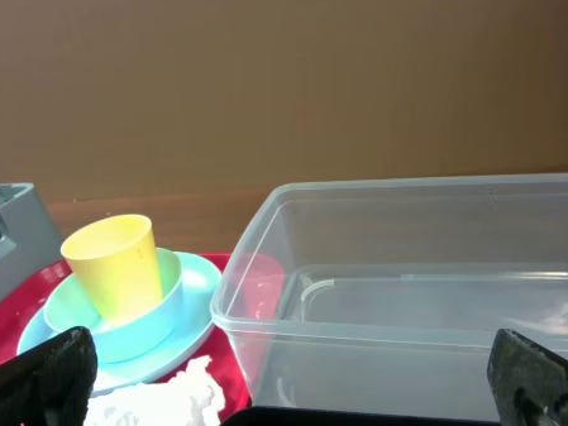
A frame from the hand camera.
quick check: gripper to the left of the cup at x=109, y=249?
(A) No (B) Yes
A
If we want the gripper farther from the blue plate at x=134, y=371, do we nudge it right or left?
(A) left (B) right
B
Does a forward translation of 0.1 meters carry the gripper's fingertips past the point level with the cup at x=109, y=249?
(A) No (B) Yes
A
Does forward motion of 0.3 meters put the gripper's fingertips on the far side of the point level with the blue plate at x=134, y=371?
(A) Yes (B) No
A
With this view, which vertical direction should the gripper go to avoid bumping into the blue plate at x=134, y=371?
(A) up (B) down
A
